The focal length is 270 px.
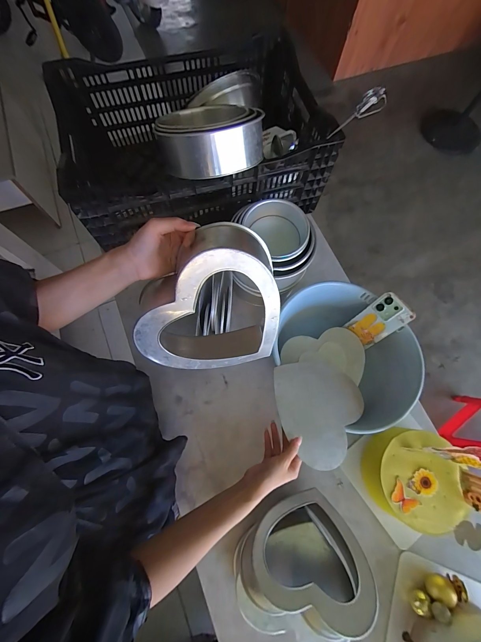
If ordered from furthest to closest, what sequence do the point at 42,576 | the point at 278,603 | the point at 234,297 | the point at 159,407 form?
the point at 234,297 > the point at 159,407 > the point at 278,603 > the point at 42,576

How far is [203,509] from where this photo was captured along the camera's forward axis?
1.297 ft

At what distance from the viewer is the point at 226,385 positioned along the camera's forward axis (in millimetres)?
637

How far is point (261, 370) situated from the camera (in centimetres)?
64.2

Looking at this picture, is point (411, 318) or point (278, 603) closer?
point (278, 603)

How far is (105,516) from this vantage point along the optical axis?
34.4 cm

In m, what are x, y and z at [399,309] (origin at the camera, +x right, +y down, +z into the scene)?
(0.338, -0.025, 0.571)

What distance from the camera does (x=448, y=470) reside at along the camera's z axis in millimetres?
525

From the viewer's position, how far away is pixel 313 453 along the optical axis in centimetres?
46.6

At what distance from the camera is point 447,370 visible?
4.412ft

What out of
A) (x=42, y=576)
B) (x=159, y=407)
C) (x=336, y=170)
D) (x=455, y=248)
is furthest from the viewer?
(x=336, y=170)

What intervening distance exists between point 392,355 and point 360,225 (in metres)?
1.267

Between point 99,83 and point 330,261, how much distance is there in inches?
29.50

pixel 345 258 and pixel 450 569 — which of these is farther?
pixel 345 258

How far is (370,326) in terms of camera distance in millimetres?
613

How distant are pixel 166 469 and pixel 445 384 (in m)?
1.413

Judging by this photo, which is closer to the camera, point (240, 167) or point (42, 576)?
point (42, 576)

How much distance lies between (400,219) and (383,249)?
24.1 cm

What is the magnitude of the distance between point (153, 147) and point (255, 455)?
37.04 inches

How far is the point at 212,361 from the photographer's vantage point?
431 millimetres

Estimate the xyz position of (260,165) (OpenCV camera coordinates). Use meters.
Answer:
(0.042, -0.337, 0.585)

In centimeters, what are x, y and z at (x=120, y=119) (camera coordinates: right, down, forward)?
(-34.6, -57.6, 77.2)

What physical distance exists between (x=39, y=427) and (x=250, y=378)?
0.441 metres
